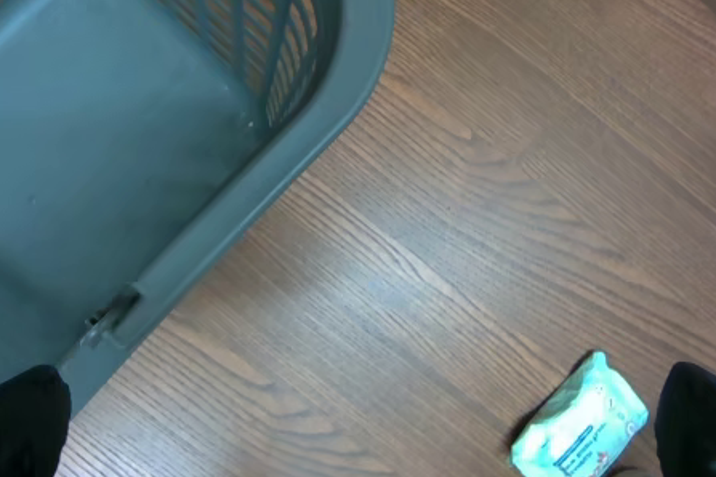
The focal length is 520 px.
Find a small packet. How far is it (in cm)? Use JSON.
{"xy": [579, 432], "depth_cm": 44.8}
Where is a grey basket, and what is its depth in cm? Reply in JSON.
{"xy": [103, 74], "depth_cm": 43.9}
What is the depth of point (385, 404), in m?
0.457
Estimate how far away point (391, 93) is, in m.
0.472
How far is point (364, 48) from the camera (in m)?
0.180
